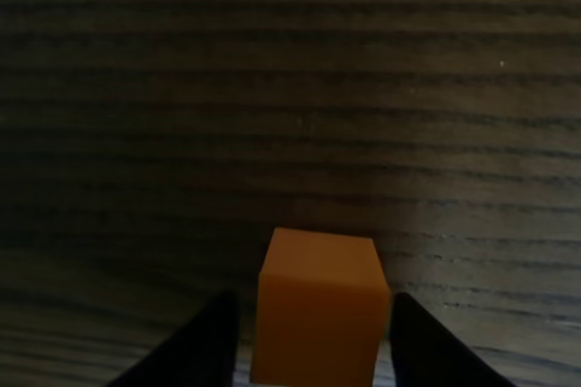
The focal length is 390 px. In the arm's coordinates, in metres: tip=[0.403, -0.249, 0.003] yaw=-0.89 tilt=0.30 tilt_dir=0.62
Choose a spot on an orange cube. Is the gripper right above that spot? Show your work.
Orange cube: at (318, 320)
Going straight down, the gripper lands at: (311, 314)
Offset right in the image ≈ 0.002 m
Offset up in the image ≈ 0.007 m
Image right, in the arm's axes = (cos(yaw), sin(yaw)) = (cos(-0.89), sin(-0.89)) = (0.629, -0.777)
Image up, in the arm's axes = (-sin(yaw), cos(yaw)) = (0.777, 0.629)
Move = offset right * image right + offset up * image up = 0.002 * (0.629, -0.777) + 0.007 * (0.777, 0.629) = (0.007, 0.003) m
Goal = tip + move = (0.403, -0.249) + (0.007, 0.003) = (0.410, -0.246) m
Distance to move = sqrt(0.007^2 + 0.003^2) = 0.008 m
Lined up (within 0.02 m)? 0.008 < 0.02, so yes
